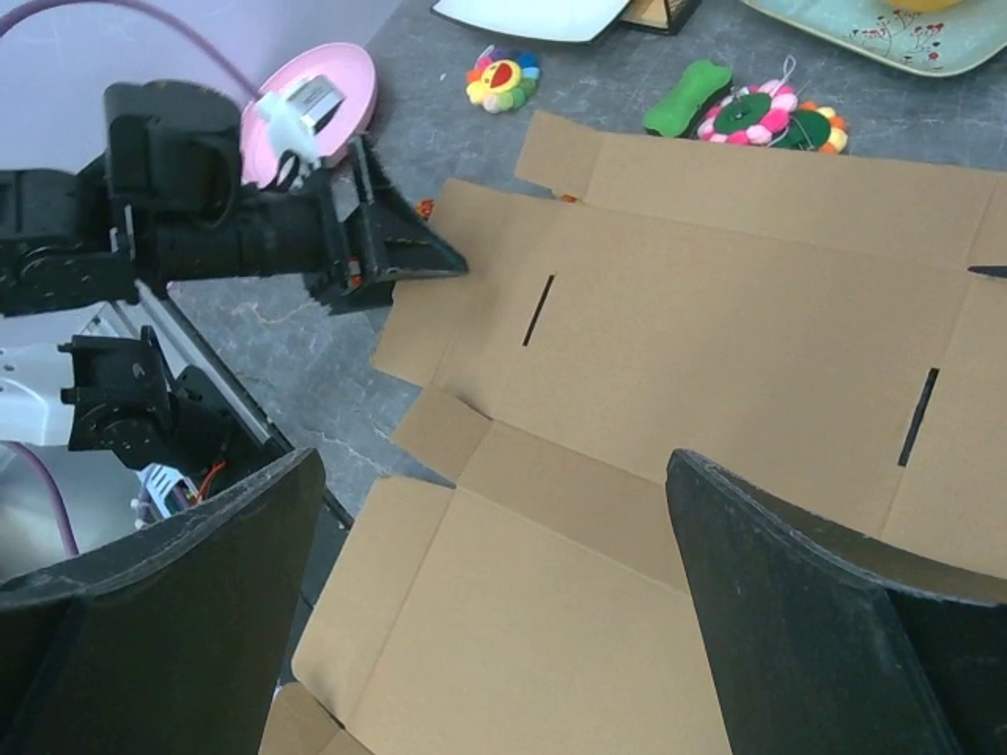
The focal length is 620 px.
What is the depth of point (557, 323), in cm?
47.5
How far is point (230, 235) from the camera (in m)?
0.389
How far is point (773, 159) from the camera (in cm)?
43.3
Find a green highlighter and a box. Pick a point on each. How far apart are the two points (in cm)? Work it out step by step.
Green highlighter: pixel (704, 82), depth ≈ 47.8 cm
Box: pixel (767, 310), depth ≈ 41.2 cm
Offset in the image plane ≈ 18.7 cm
Depth offset = 47.8 - 41.2 = 6.6 cm
Distance = sqrt(offset in the image plane^2 + depth offset^2) = sqrt(18.7^2 + 6.6^2) = 19.8 cm
